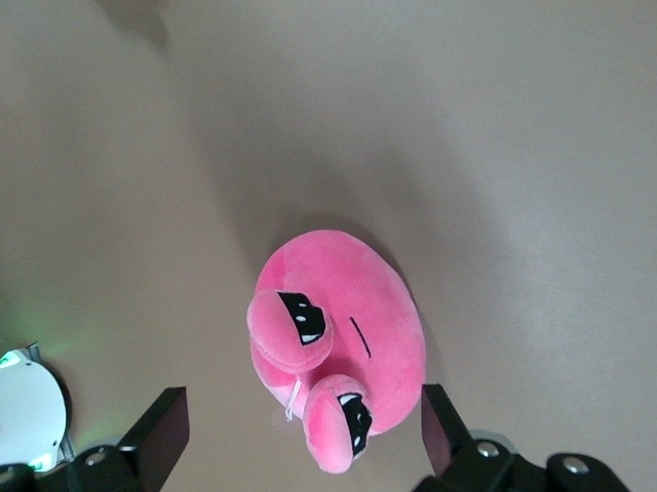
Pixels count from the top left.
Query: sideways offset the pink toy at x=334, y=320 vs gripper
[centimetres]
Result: 1.4 cm right
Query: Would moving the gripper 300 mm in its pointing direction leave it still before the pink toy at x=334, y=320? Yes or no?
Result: no
